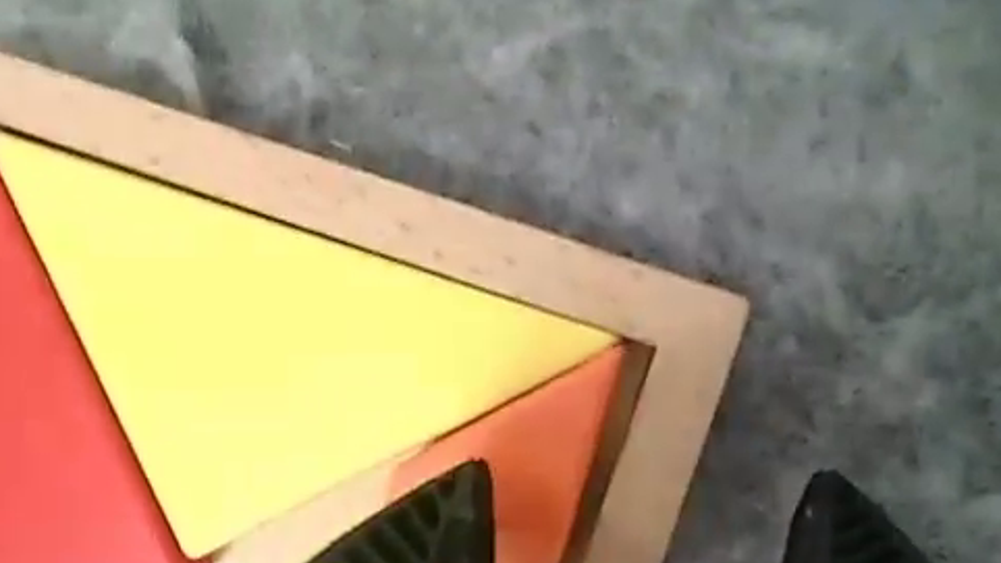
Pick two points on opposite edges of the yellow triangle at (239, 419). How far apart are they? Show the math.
Actual size ≈ 5.0 cm
Endpoints: (194, 556), (302, 233)
Apparent size = √((302 - 194)² + (556 - 233)²) = 341 px
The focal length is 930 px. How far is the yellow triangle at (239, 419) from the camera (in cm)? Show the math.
Depth = focal length · actual size / apparent size = 930 · 5.0 / 341 = 13.6 cm
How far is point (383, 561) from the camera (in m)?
0.104
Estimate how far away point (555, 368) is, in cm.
12.5
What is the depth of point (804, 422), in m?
0.127
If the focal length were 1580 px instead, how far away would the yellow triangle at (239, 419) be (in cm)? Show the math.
Depth = focal length · actual size / apparent size = 1580 · 5.0 / 341 = 23.2 cm
